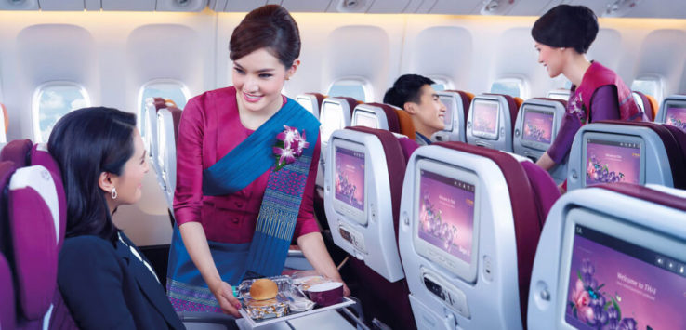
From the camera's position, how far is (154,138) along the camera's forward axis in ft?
15.6

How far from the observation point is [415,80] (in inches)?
139

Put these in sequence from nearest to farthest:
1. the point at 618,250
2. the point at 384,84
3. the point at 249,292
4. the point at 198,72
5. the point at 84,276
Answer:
the point at 618,250, the point at 84,276, the point at 249,292, the point at 198,72, the point at 384,84

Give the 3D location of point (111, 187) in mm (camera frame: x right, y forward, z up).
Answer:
(-595, 1442, -57)

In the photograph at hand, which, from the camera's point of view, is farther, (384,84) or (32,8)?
(384,84)

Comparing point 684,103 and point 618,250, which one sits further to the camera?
point 684,103

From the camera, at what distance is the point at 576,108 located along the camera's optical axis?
9.78ft

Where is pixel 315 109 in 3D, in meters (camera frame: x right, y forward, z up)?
(-0.26, 5.31, 0.53)

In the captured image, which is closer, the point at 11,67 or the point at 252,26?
the point at 252,26

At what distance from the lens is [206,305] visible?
1922 mm

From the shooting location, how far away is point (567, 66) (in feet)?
10.3

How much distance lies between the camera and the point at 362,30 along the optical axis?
8.12 m

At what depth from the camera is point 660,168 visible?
191 centimetres

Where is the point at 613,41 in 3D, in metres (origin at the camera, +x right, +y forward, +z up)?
(4.88, 10.11, 2.22)

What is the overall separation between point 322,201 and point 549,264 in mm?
3219

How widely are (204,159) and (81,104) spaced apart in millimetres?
5325

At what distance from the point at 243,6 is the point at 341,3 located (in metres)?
1.32

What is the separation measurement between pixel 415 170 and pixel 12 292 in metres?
1.00

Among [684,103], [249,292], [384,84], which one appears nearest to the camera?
[249,292]

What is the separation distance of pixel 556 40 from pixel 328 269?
197 cm

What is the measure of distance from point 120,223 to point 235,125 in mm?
4665

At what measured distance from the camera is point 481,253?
1.27 meters

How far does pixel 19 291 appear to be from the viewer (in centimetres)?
88
